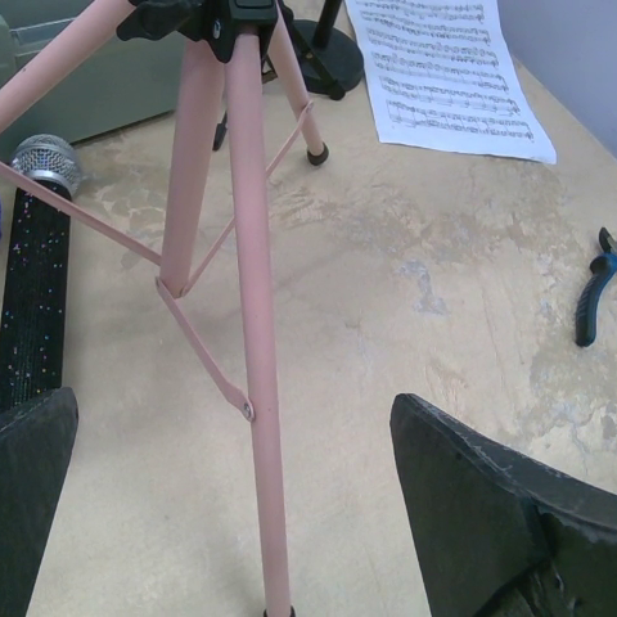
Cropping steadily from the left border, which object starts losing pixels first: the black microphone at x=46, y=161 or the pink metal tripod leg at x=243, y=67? the black microphone
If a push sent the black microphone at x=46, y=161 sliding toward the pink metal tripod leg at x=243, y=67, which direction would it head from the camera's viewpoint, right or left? right
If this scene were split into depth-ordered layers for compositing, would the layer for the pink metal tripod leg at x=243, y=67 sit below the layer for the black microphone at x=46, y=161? no
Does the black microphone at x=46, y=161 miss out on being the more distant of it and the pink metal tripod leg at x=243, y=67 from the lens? no
